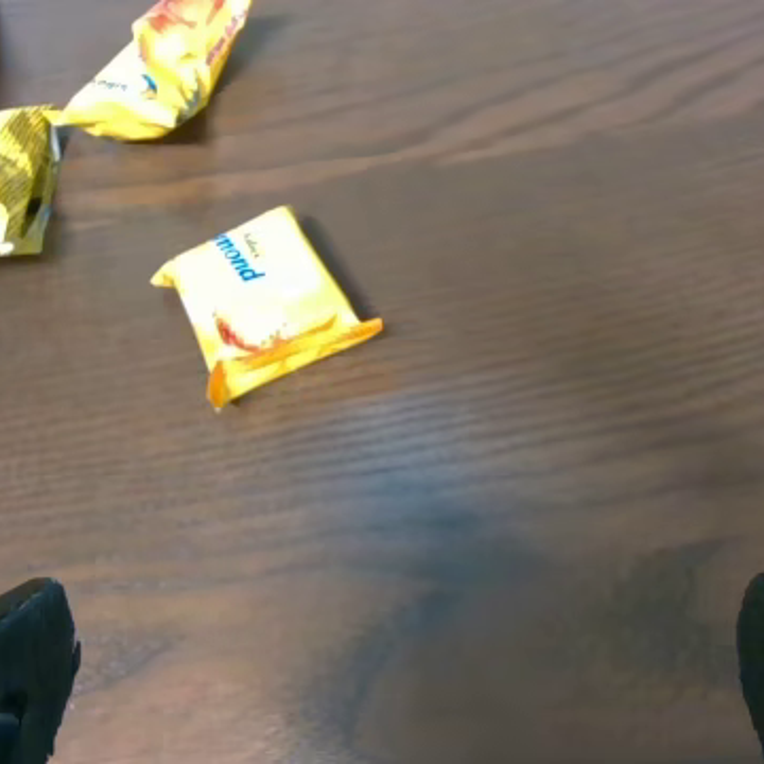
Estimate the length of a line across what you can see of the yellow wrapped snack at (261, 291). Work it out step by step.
True size ≈ 5.6 cm
Edge pixels: (231, 230), (299, 368)
Apparent size = √((299 − 231)² + (368 − 230)²) = 154 px
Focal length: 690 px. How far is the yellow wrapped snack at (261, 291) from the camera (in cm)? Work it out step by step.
Depth = focal length × true size / apparent size = 690 × 5.6 / 154 = 25.1 cm
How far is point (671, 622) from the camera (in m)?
0.185
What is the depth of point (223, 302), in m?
0.230
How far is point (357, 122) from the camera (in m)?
0.318
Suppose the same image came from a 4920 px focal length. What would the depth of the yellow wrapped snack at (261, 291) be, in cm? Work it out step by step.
Depth = focal length × true size / apparent size = 4920 × 5.6 / 154 = 178.9 cm
